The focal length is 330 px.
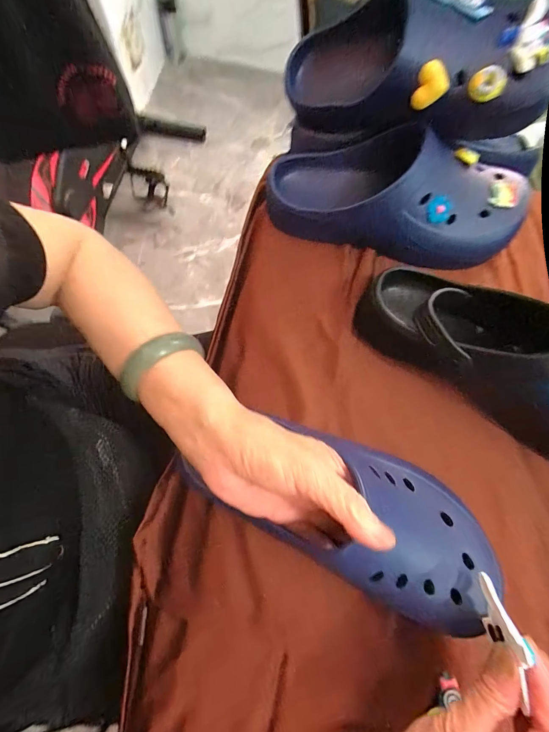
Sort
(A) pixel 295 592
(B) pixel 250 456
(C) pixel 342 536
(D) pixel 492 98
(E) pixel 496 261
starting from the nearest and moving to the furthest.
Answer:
1. (B) pixel 250 456
2. (C) pixel 342 536
3. (A) pixel 295 592
4. (D) pixel 492 98
5. (E) pixel 496 261

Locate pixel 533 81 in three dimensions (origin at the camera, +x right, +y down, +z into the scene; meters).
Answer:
(0.223, -0.244, 0.280)

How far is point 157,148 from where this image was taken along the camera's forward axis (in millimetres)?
1216

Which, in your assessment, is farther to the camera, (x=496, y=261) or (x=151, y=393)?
(x=496, y=261)

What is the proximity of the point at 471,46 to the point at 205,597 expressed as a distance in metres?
0.520

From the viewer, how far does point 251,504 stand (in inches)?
8.68

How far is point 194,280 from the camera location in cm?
103.5

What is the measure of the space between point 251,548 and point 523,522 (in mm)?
238

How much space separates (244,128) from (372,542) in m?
1.613

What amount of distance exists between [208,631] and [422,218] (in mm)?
423

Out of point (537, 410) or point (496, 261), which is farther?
point (496, 261)

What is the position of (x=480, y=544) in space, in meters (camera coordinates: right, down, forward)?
(0.152, 0.131, 0.241)

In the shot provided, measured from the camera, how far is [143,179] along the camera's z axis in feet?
3.575

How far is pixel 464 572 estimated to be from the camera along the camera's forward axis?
0.229 meters

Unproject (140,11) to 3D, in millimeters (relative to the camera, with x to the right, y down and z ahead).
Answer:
(-588, -1550, 1425)

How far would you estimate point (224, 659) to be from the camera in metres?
0.243

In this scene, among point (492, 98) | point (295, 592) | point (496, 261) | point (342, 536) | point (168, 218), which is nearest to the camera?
point (342, 536)

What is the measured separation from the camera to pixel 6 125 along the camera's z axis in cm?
63.1

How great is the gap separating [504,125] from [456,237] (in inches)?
4.00

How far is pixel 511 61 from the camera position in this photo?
0.282 meters

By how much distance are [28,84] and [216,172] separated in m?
0.725

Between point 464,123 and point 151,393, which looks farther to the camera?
point 464,123

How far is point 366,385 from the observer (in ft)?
1.083
